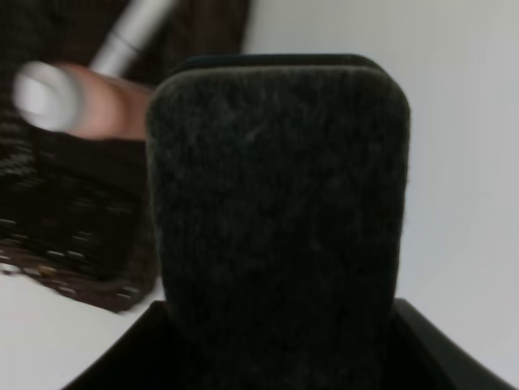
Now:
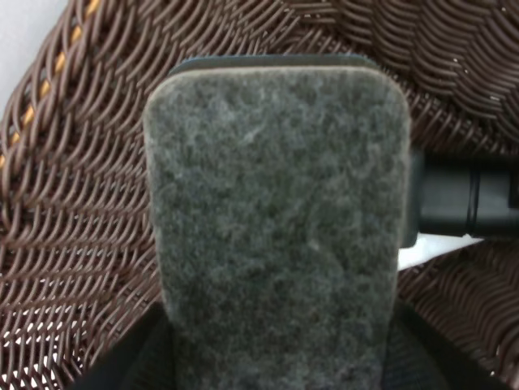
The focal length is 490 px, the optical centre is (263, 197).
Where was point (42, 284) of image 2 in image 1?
out of view
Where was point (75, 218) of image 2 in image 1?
out of view
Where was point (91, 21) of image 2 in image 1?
out of view
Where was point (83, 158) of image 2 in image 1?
out of view
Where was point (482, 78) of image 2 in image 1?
out of view
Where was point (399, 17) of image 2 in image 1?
out of view
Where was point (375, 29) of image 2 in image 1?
out of view
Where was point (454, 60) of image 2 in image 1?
out of view
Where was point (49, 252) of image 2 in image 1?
out of view
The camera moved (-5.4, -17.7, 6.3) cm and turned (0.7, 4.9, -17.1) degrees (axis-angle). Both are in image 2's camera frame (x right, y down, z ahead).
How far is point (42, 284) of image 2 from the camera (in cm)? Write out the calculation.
Same point in image 1: out of view, so can't triangulate
Depth ≈ 22.3 cm
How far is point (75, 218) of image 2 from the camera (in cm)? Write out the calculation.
Same point in image 1: out of view, so can't triangulate
Depth ≈ 20.8 cm
